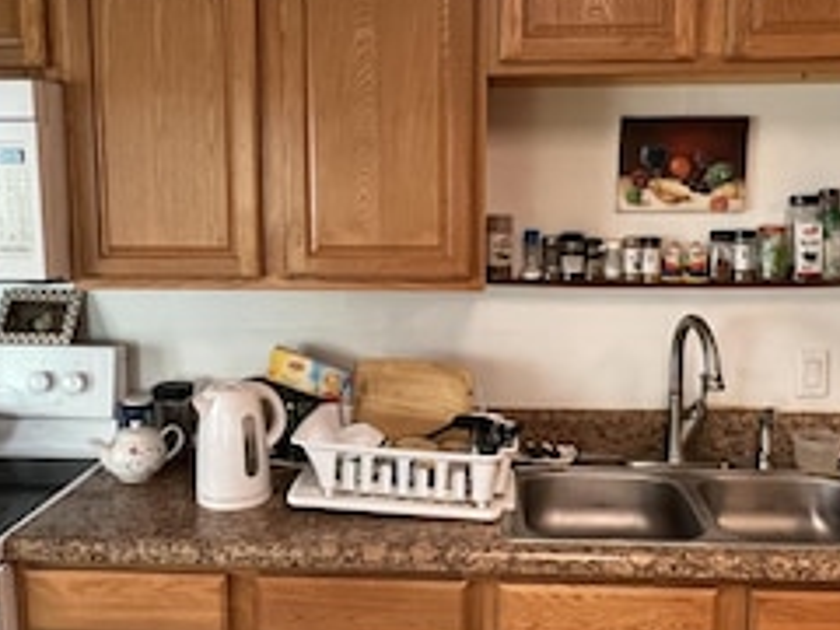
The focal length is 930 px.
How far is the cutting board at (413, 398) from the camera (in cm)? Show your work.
Edge pixels: (351, 398), (476, 398)
Real size ≈ 30.2 cm
Size in the image = 476 - 351 = 125 px
Distance = focal length * real size / size in the image = 930 * 30.2 / 125 = 224.7 cm
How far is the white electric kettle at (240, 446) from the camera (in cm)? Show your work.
Edge pixels: (240, 379), (240, 512)
Real size ≈ 27.6 cm
Size in the image = 512 - 379 = 133 px
Distance = focal length * real size / size in the image = 930 * 27.6 / 133 = 193.0 cm
